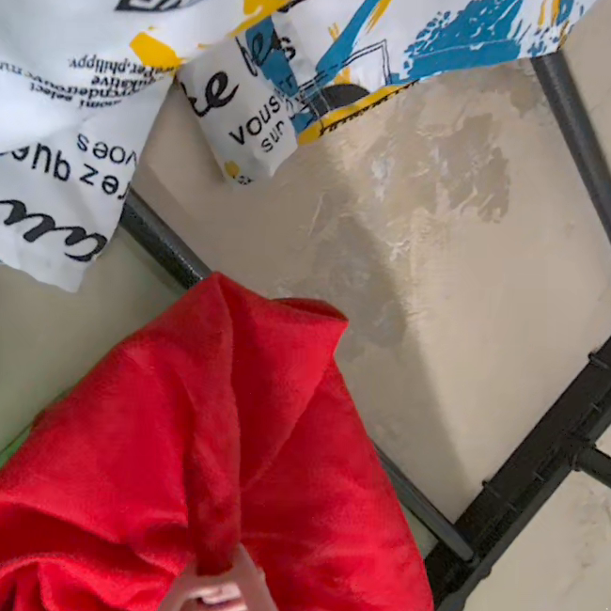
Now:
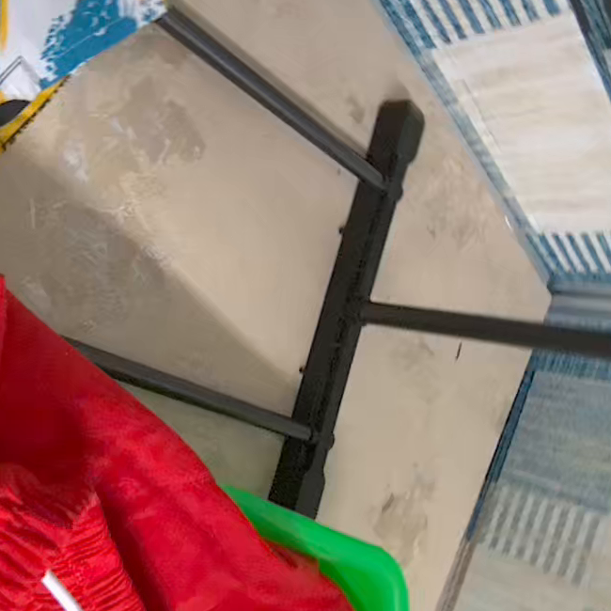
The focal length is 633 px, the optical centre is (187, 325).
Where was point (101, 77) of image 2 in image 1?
[445, 95]
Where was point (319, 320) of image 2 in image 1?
[526, 438]
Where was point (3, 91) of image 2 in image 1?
[349, 71]
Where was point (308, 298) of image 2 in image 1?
[525, 409]
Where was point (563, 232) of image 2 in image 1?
out of view
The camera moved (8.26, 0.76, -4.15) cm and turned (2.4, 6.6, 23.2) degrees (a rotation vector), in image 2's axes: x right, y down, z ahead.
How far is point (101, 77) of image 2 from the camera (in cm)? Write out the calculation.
Same point in image 1: (445, 95)
Lens distortion: small, but non-square pixels can throw off triangulation
Depth: about 33.4 cm
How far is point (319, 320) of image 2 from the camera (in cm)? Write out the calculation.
Same point in image 1: (526, 438)
Lens distortion: small, but non-square pixels can throw off triangulation
Depth: about 46.8 cm
